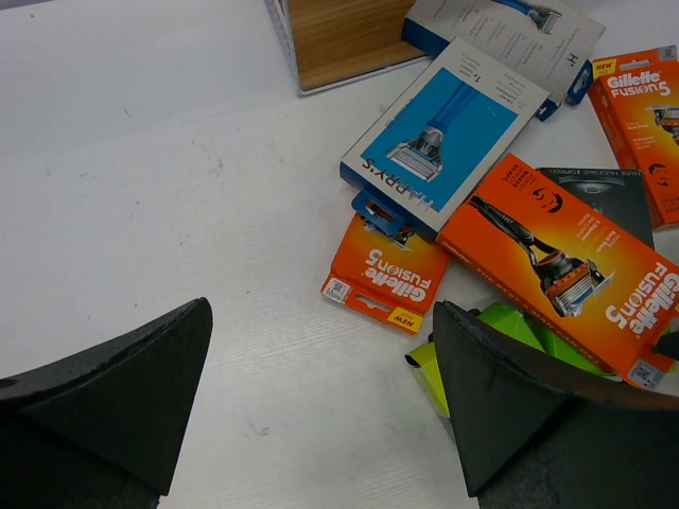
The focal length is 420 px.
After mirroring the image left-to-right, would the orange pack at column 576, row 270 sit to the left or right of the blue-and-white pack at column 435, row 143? Left.
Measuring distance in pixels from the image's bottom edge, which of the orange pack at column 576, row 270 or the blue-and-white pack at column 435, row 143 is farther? The blue-and-white pack.
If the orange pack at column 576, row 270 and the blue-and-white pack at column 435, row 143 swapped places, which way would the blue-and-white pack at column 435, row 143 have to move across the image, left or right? Right.
